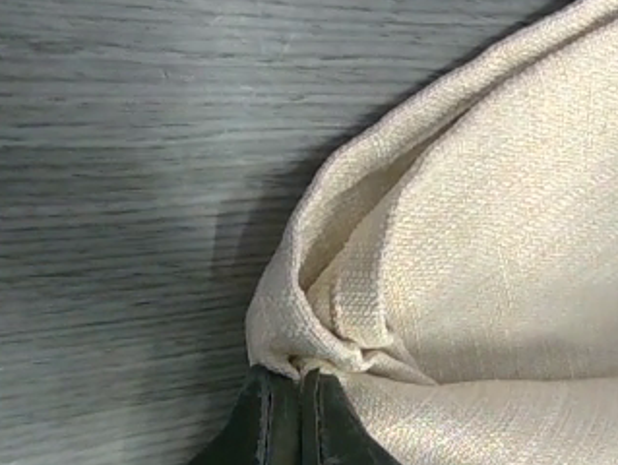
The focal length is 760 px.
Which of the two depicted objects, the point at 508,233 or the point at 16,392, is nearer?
the point at 16,392

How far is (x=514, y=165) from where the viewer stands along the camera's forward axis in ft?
0.509

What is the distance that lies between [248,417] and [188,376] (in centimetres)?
3.9

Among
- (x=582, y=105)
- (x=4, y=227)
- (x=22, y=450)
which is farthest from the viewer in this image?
(x=582, y=105)

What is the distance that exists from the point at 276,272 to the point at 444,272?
43mm

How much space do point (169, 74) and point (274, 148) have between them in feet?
0.075

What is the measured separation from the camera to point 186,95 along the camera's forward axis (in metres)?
0.118

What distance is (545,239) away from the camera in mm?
172

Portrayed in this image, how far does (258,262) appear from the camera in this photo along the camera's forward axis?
0.458 feet

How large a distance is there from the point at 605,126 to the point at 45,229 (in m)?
0.115

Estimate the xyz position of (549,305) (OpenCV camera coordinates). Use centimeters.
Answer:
(5.9, 1.8, 18.6)

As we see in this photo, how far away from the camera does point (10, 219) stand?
0.372 feet

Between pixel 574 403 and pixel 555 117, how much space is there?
7.7 centimetres

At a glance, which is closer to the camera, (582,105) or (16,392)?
(16,392)

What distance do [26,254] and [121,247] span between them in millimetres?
15

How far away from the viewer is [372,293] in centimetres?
14.3

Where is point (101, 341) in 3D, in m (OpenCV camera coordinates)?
(-0.036, 0.019, 0.131)

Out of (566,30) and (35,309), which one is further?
(566,30)

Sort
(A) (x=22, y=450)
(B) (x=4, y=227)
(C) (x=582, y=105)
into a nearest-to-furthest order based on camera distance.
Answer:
1. (B) (x=4, y=227)
2. (A) (x=22, y=450)
3. (C) (x=582, y=105)

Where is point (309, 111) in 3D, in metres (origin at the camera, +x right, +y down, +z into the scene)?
(0.000, -0.020, 0.129)

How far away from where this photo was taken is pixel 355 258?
14.3 cm

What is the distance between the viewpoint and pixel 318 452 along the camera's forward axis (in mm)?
95

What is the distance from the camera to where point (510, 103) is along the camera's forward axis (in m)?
0.146
